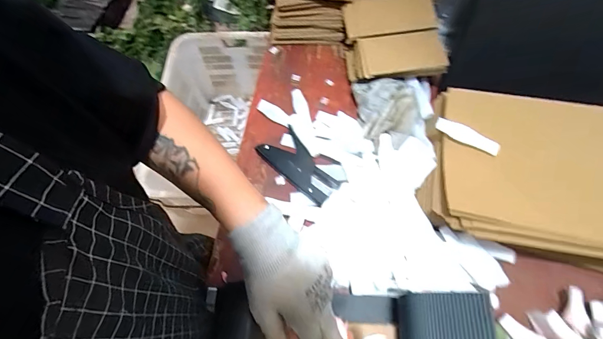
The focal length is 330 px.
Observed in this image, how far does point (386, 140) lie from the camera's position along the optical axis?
52.4 cm

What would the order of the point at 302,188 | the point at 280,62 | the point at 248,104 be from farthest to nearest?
1. the point at 248,104
2. the point at 280,62
3. the point at 302,188

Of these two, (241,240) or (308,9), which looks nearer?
(241,240)

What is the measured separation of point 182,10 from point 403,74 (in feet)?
5.694

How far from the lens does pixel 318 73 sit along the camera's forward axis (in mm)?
667

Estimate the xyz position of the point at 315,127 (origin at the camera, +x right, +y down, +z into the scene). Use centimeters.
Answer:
(2.6, -7.4, 59.4)

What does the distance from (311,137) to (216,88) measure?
3.803 ft

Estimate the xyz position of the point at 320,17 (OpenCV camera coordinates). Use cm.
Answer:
(3.7, -29.9, 65.3)

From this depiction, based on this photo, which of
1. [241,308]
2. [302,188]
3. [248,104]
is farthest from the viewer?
[248,104]

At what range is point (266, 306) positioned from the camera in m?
0.301

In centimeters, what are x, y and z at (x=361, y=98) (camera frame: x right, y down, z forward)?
(10.8, -12.7, 59.5)

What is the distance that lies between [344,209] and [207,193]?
0.257 meters

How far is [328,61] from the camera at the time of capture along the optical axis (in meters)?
0.675

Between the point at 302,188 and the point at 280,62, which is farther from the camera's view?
the point at 280,62

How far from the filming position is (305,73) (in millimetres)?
667

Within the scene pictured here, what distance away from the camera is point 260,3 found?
5.826 feet

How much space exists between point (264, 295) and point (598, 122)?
1.797 feet

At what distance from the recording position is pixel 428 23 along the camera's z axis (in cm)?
59.4

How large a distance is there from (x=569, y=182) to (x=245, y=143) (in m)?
0.564

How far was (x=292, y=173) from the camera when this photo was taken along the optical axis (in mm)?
554

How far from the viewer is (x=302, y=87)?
25.47 inches

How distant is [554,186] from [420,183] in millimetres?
280

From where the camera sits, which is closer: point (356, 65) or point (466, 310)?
point (466, 310)
